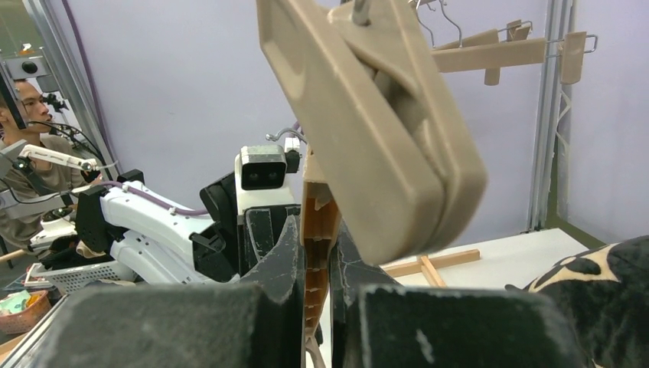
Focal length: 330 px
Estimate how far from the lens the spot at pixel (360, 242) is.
7.0 centimeters

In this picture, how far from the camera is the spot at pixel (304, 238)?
11.0 centimeters

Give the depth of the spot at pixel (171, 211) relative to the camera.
46.6 centimeters

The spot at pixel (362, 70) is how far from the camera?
6.8 centimeters

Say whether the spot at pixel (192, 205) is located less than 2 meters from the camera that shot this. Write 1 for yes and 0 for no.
1

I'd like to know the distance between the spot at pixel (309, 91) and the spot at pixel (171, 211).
44.6 centimeters

